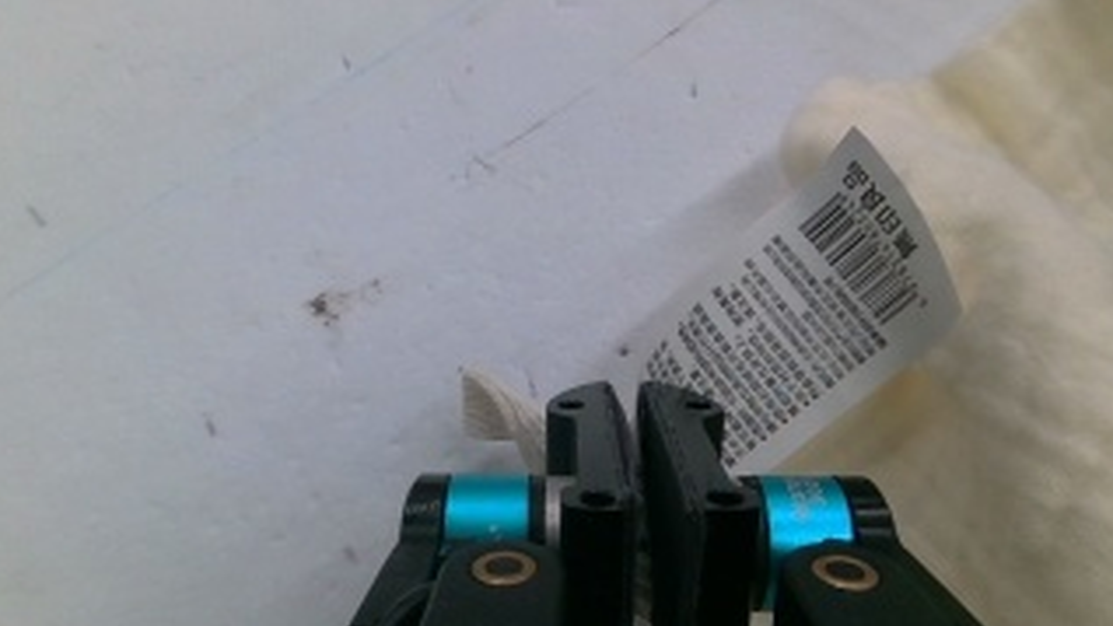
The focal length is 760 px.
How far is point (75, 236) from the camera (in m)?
0.137
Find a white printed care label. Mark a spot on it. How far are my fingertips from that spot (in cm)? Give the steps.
Where the fingertips would meet: pixel (618, 463), depth ≈ 11.4 cm
White printed care label: pixel (824, 306), depth ≈ 11.2 cm
Ahead = object depth - fingertip depth = 11.2 - 11.4 = -0.2 cm
Right of the fingertips ≈ 3.1 cm
Down from the fingertips ≈ -2.3 cm
Distance = sqrt(ahead^2 + right^2 + down^2) = sqrt((-0.2)^2 + 3.1^2 + (-2.3)^2) = 3.9 cm
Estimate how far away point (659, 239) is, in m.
0.140
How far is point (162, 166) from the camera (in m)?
0.144
